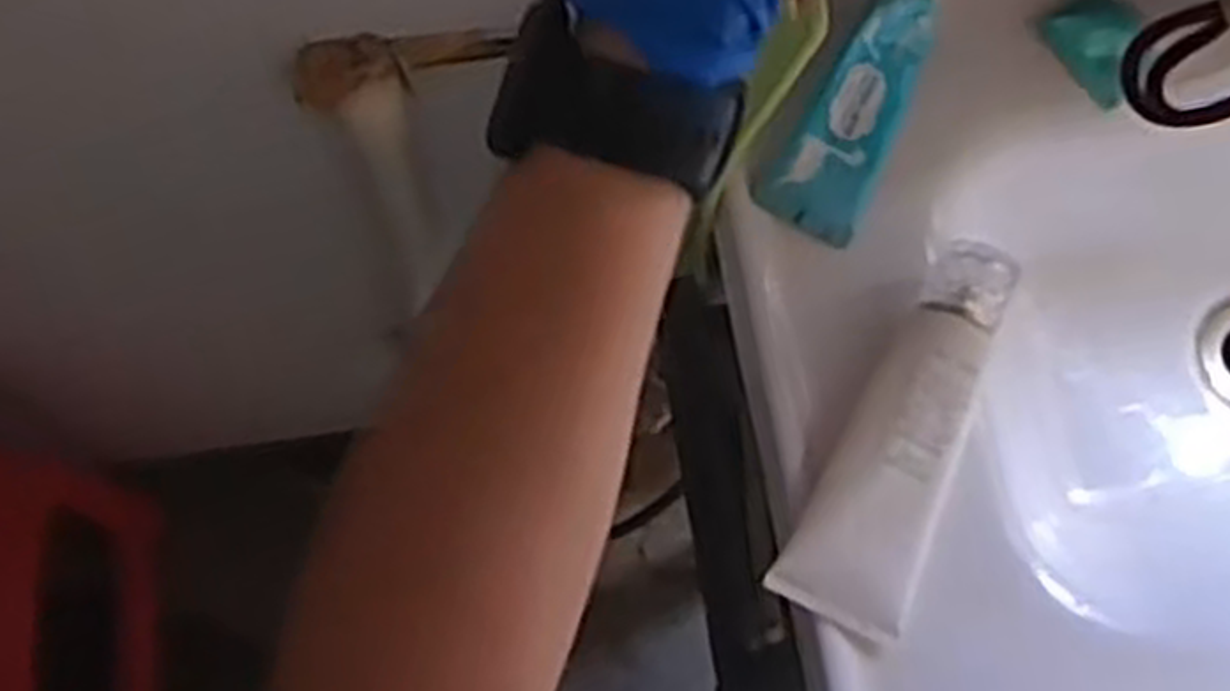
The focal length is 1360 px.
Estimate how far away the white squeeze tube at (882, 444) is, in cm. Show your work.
Endpoints: (1011, 257), (821, 619)
Physical span ≈ 17.4 cm
Apparent span = √((1011 − 821)² + (619 − 257)²) = 409 px
Depth = focal length × physical span / apparent span = 1360 × 17.4 / 409 = 57.9 cm
